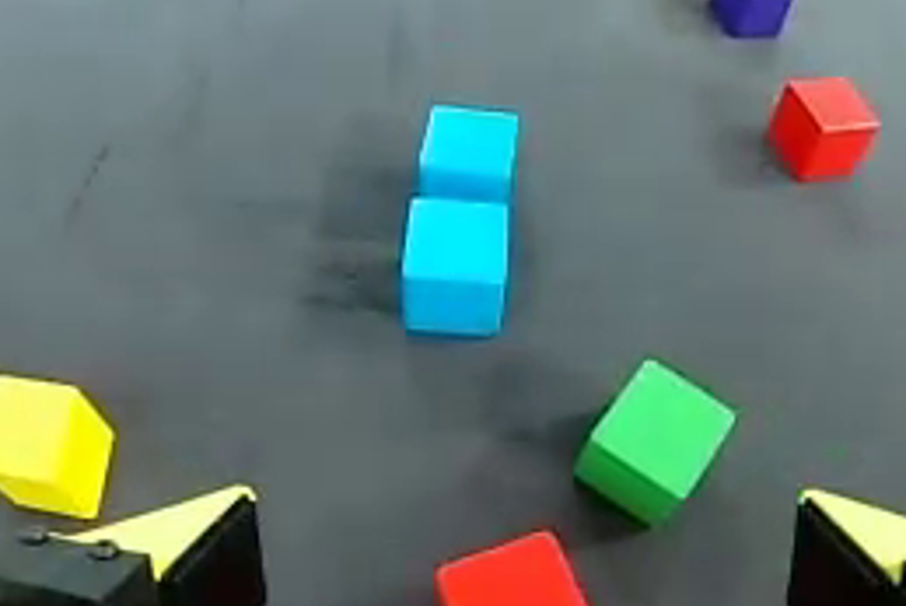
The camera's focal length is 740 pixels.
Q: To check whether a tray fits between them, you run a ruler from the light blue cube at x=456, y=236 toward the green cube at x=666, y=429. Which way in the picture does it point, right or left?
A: right
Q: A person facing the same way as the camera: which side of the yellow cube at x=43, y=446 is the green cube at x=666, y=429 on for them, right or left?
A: right
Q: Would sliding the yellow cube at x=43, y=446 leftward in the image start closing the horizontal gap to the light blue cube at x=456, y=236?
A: no
